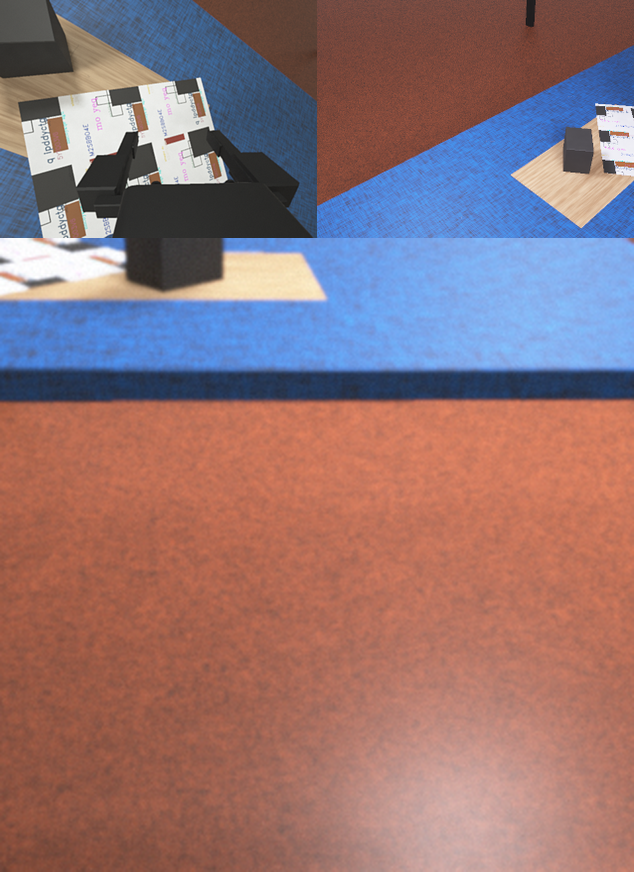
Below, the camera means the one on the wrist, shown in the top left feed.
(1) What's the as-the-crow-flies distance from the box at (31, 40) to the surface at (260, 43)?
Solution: Around 1.806 metres.
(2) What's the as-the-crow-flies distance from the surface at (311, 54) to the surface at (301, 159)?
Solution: Around 2.098 metres.
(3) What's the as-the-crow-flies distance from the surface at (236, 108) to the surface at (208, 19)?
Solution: Around 0.206 metres.
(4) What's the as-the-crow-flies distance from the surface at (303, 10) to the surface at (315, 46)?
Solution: Around 0.466 metres.
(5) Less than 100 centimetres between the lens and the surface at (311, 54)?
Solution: No
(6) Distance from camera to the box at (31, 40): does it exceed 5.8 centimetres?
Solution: Yes
